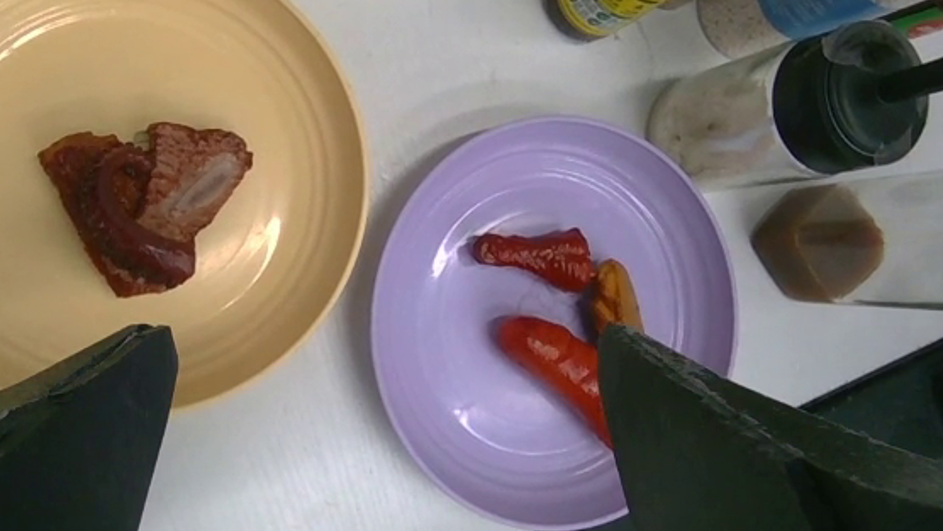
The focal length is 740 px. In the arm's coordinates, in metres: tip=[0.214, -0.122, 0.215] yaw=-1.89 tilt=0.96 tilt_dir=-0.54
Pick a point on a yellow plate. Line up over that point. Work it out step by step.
Yellow plate: pixel (102, 31)
Where the gripper would land: (259, 311)
Gap right in the image ≈ -0.069 m
Gap up in the image ≈ 0.119 m
Image right, in the arm's axes = (cos(yaw), sin(yaw)) = (cos(-1.89), sin(-1.89)) = (-0.314, -0.949)
Image up, in the arm's axes = (-sin(yaw), cos(yaw)) = (0.949, -0.314)
Move = gap right × image right + gap up × image up = -0.069 × (-0.314, -0.949) + 0.119 × (0.949, -0.314) = (0.135, 0.028) m
Target = tip + move = (0.214, -0.122) + (0.135, 0.028) = (0.349, -0.094) m
Length of the move = √(0.135² + 0.028²) = 0.138 m
Lined up to begin with (within 0.02 m)? 0.138 ≥ 0.02, so no
